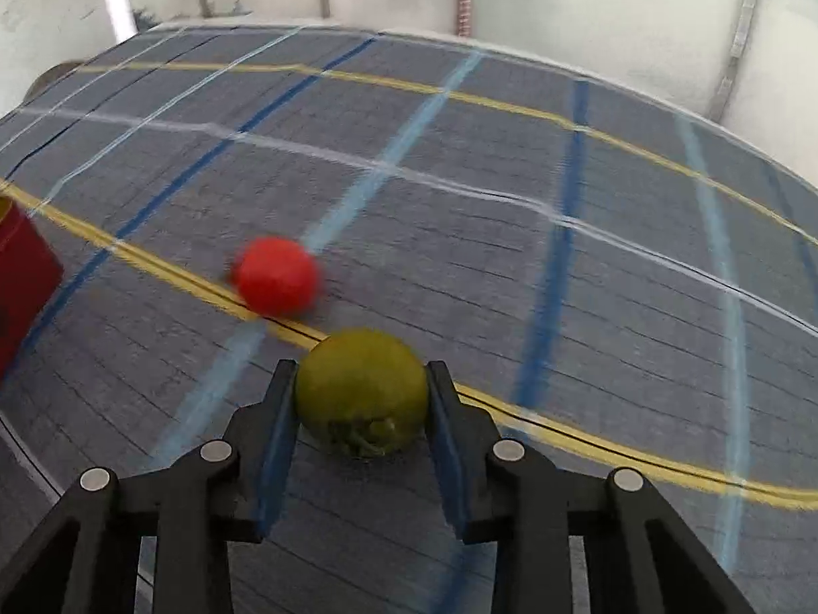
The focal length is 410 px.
| width (the green fruit at pixel [361, 385]) (centimetres) | 3.4 |
